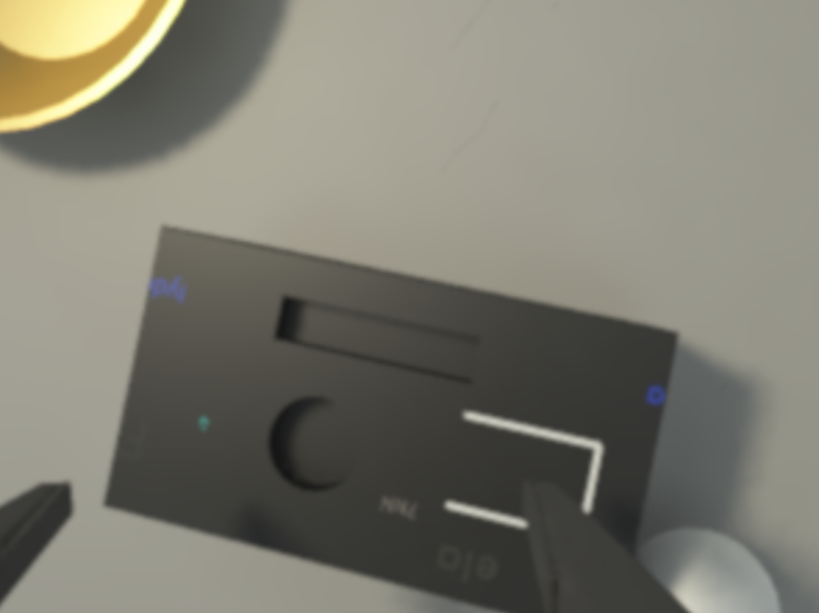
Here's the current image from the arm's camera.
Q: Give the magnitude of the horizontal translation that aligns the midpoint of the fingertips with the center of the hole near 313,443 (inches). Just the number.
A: 0.3
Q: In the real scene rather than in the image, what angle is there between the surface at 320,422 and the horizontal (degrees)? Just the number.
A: 0
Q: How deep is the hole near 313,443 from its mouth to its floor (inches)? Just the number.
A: 0.3
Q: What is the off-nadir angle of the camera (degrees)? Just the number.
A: 10
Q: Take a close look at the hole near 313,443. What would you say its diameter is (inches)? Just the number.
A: 0.9
